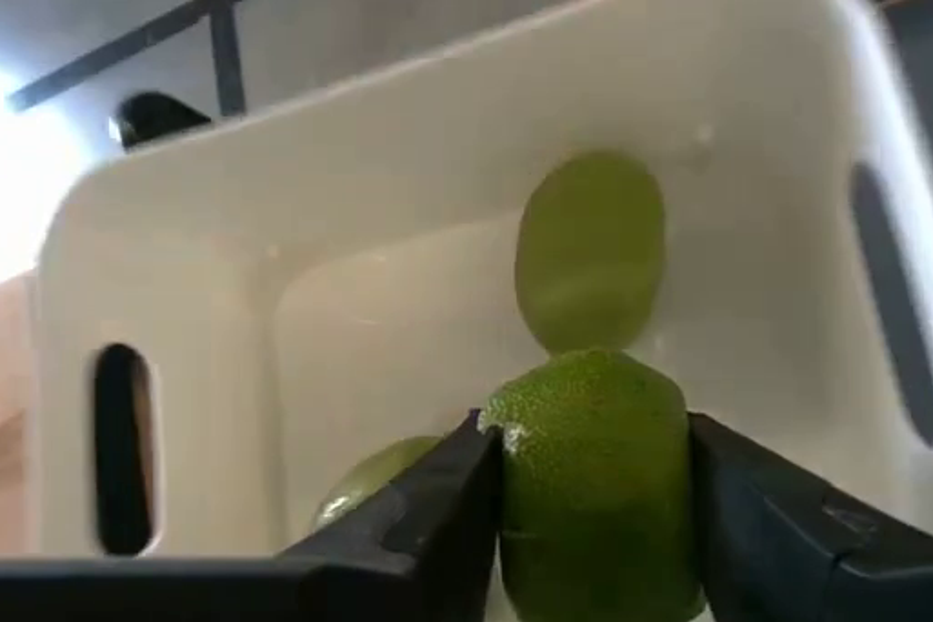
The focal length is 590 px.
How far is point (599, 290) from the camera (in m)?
0.143
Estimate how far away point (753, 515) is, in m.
0.073
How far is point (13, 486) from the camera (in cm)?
26.5
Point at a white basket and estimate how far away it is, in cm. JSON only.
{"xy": [282, 251], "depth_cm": 20.3}
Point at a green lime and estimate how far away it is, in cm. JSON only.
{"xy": [601, 584], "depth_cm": 8.6}
